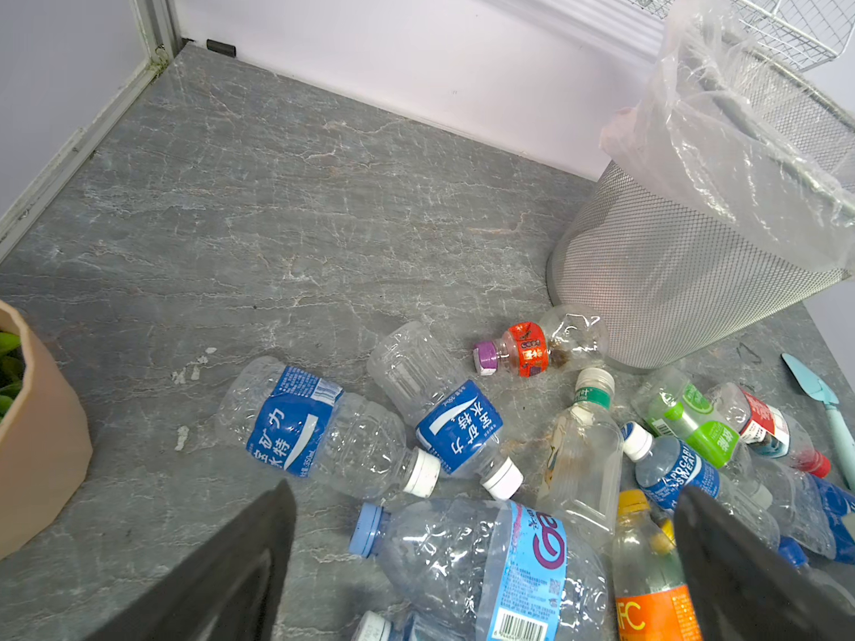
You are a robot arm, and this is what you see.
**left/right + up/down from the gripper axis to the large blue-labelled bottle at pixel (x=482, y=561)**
1 centimetre to the right and 21 centimetres down

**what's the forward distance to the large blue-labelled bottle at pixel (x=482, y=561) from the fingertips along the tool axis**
11 centimetres

